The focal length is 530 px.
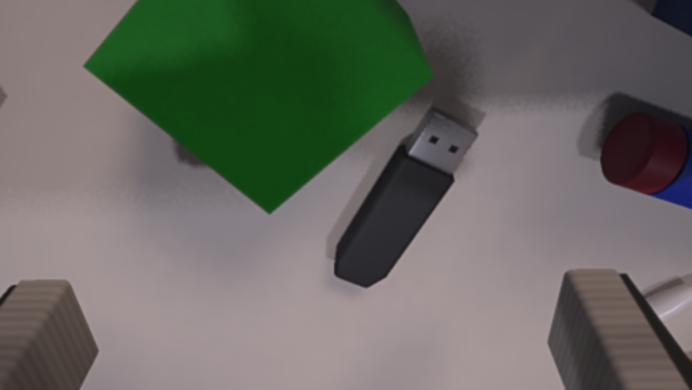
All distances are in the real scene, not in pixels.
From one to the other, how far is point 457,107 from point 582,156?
0.115ft

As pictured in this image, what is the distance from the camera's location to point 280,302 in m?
0.156

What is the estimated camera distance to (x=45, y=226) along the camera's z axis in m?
0.141

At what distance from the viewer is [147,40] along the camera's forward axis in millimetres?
78

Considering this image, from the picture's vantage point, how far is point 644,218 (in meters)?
0.141

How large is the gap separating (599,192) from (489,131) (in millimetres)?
36

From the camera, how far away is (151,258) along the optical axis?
147 mm

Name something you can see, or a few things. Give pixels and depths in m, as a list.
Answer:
- block (264, 64): 0.080 m
- plug (402, 198): 0.127 m

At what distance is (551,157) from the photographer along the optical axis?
131mm

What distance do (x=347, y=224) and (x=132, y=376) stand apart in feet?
0.298

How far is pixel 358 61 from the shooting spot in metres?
0.080

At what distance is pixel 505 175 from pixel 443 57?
35 millimetres

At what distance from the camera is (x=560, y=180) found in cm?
13.4

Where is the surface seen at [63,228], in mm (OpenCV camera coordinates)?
(-74, 9, 141)

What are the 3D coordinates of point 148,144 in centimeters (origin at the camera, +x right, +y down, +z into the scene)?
(-4.7, -1.2, 12.8)
